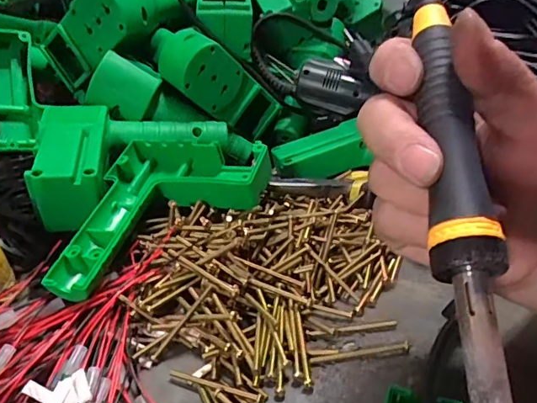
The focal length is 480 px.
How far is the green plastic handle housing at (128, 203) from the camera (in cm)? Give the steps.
Edges: (41, 282), (270, 157)
True size ≈ 17.9 cm
Size in the image = sqrt((270 - 41)^2 + (282 - 157)^2) = 261 px
Distance = focal length * true size / size in the image = 480 * 17.9 / 261 = 32.9 cm
